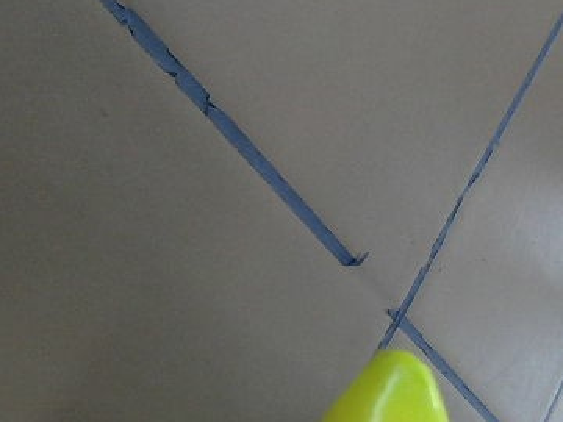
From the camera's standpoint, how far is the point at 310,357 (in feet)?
1.657

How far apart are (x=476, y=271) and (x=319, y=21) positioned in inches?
12.28

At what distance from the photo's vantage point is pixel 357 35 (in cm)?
46.7

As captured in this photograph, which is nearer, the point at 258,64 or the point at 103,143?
the point at 103,143

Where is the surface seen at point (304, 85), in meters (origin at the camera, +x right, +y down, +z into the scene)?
(0.014, -0.076, 0.441)

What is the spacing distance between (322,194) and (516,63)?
0.255 meters

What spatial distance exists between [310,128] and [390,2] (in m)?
0.105

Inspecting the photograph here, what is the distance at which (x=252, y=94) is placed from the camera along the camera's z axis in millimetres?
412

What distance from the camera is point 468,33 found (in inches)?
22.00

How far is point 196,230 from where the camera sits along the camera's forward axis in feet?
1.326

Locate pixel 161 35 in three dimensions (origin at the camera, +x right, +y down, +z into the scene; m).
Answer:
(-0.059, -0.086, 0.361)

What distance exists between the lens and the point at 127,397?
39.4 centimetres

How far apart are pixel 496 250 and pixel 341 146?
0.263 meters

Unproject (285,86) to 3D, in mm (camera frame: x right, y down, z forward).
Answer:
(2, -73, 430)

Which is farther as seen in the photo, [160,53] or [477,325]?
[477,325]

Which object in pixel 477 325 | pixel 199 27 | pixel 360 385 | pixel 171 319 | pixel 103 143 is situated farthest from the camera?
pixel 477 325

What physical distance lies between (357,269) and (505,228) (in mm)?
222

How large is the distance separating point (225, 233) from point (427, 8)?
0.225 meters

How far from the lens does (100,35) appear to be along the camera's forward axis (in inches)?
13.29

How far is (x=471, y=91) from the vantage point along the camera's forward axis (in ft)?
1.901

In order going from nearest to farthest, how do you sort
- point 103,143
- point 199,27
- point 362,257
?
point 103,143 → point 199,27 → point 362,257

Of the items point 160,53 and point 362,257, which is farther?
point 362,257

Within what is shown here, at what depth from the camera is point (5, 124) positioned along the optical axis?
0.314 meters
